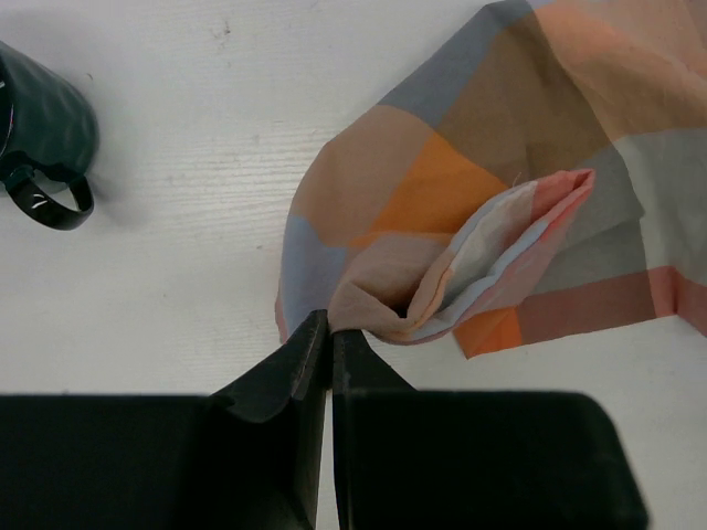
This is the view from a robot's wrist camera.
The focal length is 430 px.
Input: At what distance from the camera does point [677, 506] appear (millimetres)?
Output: 334mm or so.
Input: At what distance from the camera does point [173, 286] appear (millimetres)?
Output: 301mm or so.
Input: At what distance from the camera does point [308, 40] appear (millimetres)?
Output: 285mm or so.
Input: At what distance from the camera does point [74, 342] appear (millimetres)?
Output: 303mm or so.
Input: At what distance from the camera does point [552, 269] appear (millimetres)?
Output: 303mm or so.
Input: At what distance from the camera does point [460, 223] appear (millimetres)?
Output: 280mm or so.
